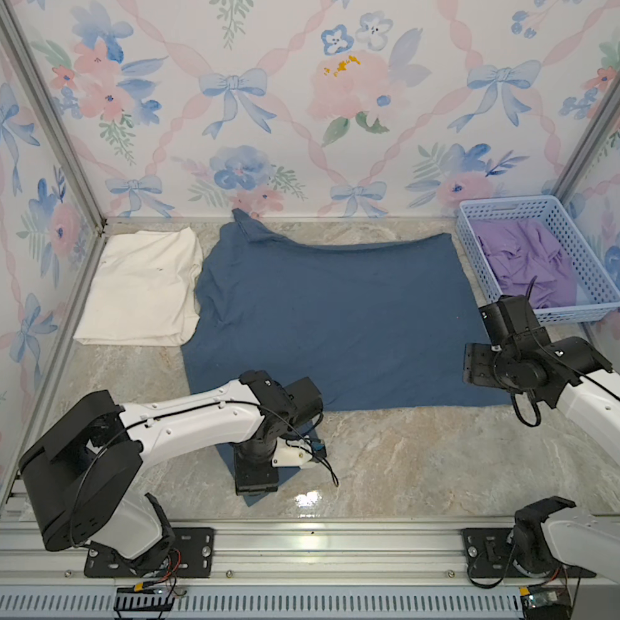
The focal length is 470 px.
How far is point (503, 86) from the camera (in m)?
0.981
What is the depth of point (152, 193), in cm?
120.8
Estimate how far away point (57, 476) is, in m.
0.451
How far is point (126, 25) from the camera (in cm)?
88.7
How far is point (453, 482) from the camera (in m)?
0.833
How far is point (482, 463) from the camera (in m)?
0.850
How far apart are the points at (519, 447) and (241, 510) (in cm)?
52.1
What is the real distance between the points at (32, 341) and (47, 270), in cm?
16.3
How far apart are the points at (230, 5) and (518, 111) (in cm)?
65.0
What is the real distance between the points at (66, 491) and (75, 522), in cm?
3.1
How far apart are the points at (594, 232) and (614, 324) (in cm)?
21.7
